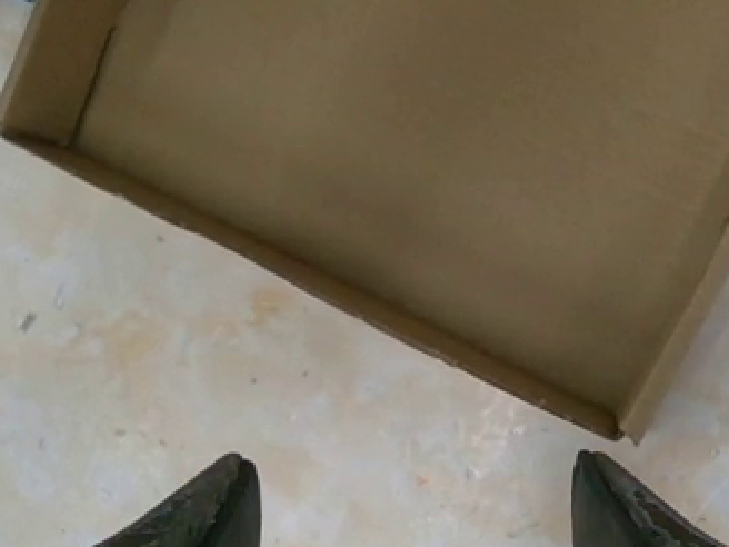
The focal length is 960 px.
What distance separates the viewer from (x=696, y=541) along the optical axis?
10.3 cm

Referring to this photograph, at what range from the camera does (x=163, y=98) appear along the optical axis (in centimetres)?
30.3

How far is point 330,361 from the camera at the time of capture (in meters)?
0.280

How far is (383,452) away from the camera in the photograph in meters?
0.273

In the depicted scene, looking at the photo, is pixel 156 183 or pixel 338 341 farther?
pixel 156 183

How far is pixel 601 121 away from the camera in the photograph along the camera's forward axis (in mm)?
258

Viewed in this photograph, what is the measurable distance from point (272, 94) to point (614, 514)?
20.3cm

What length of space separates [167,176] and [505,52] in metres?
0.109

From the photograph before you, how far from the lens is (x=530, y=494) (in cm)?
25.8

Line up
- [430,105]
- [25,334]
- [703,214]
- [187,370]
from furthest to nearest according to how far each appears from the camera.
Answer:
[25,334]
[187,370]
[430,105]
[703,214]

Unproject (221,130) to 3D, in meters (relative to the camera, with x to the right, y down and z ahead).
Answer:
(-0.042, -0.042, 0.296)

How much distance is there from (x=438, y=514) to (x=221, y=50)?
152mm

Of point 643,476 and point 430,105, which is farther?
point 430,105

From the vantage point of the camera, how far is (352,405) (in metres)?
0.277

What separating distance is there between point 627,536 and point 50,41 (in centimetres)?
24.5

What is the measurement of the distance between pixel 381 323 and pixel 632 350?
0.068 m

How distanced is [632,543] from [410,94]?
192 mm

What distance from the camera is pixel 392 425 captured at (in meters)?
0.272

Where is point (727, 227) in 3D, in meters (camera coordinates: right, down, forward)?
(0.095, -0.012, 0.245)

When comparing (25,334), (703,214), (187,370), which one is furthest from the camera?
(25,334)

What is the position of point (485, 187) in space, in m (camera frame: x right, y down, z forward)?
(0.034, -0.023, 0.267)

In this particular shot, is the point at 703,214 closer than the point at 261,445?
Yes

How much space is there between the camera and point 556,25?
264 millimetres
